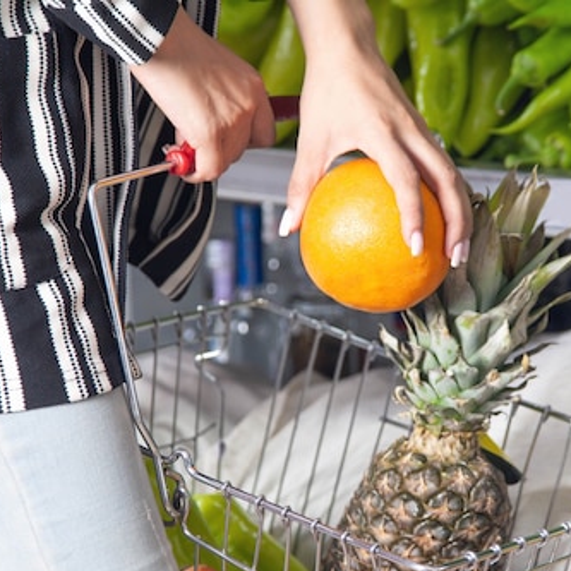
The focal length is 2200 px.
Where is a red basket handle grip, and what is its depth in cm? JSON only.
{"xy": [187, 151], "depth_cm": 128.0}
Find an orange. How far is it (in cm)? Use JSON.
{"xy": [369, 242], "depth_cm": 129.7}
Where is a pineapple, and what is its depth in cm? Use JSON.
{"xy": [444, 419], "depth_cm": 148.8}
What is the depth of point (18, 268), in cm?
124.3
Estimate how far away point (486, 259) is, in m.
1.444
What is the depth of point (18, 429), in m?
1.244
